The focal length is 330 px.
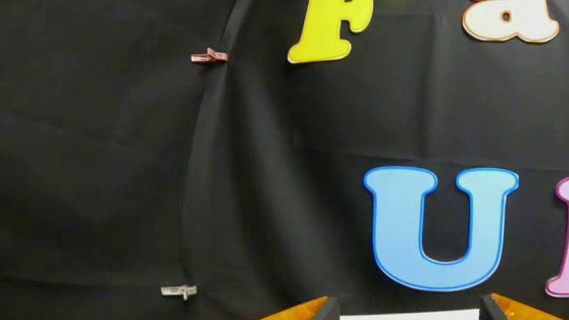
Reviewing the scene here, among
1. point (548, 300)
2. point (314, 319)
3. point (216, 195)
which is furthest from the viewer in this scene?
point (216, 195)

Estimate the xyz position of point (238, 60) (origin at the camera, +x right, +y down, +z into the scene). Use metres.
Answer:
(-0.147, -0.308, 0.886)

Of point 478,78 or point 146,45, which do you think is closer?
point 478,78

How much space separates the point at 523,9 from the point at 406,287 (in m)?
0.772

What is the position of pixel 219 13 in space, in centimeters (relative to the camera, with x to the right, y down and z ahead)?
(-24.0, -49.7, 92.1)

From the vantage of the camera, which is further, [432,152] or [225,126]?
[225,126]

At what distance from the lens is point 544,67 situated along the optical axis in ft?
1.636

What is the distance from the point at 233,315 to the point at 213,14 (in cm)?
94.8

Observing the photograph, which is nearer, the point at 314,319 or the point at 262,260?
the point at 314,319

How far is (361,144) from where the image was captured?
2.224 feet

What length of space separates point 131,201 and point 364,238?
0.567 m

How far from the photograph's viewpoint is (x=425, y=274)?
576 millimetres

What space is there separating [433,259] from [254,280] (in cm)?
43.2

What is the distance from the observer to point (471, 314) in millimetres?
276

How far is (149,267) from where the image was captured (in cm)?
76.3

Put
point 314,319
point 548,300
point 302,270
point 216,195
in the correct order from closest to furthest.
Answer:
point 314,319 → point 548,300 → point 302,270 → point 216,195

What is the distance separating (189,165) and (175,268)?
311 mm

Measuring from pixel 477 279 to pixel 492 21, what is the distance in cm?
65.3

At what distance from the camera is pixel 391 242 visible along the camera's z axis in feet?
2.038

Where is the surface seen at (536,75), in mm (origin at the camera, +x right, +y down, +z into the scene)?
(509, -207, 507)

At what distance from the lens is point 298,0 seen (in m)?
0.861

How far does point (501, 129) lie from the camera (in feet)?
1.765

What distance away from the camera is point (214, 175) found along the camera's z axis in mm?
850
